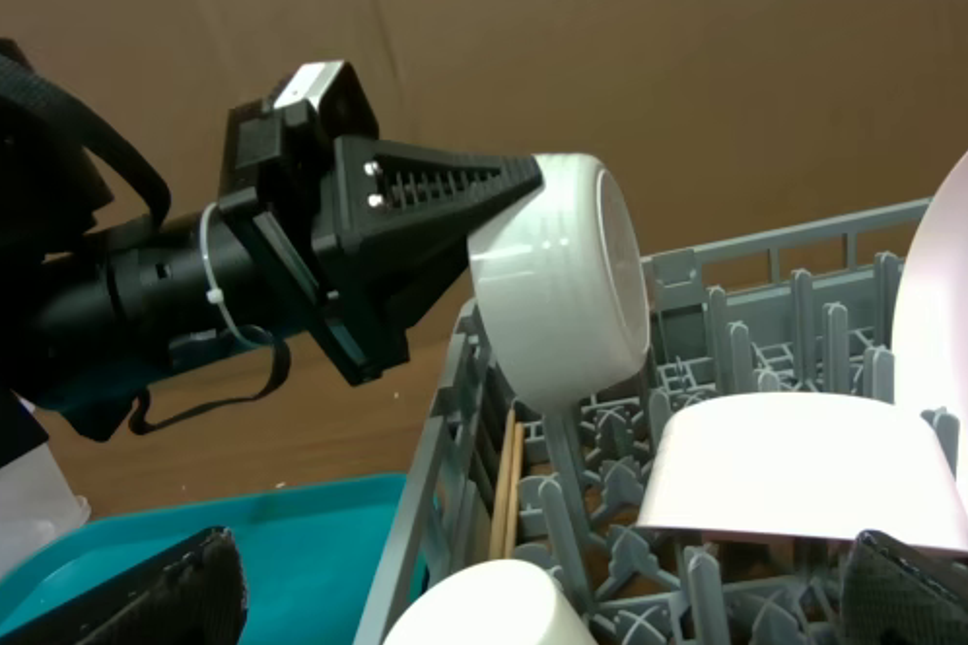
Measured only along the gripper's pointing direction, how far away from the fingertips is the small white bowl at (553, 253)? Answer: about 147 millimeters
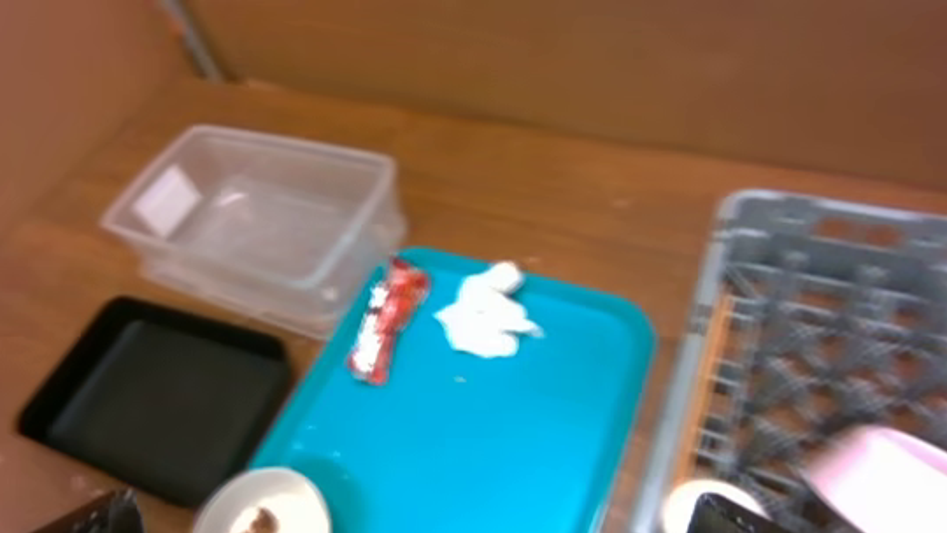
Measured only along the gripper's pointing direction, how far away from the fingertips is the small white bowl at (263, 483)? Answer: about 322 millimeters
